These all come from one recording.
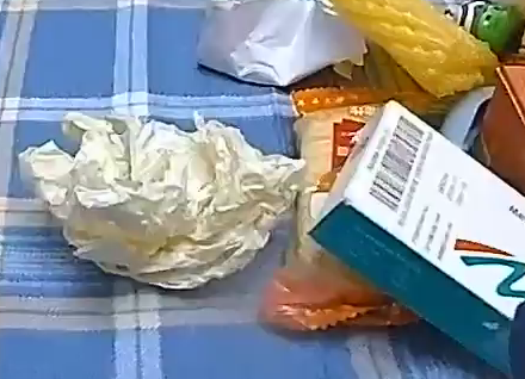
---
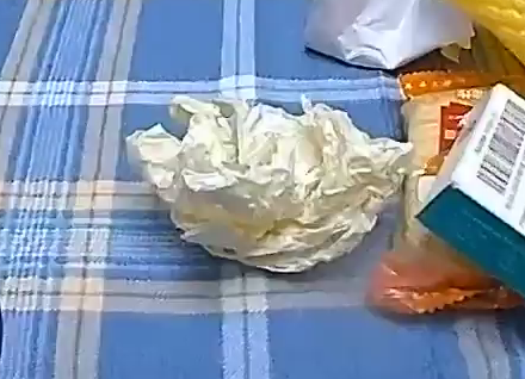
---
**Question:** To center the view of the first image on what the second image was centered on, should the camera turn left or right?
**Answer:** left

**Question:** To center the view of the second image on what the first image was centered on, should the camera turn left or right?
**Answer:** right

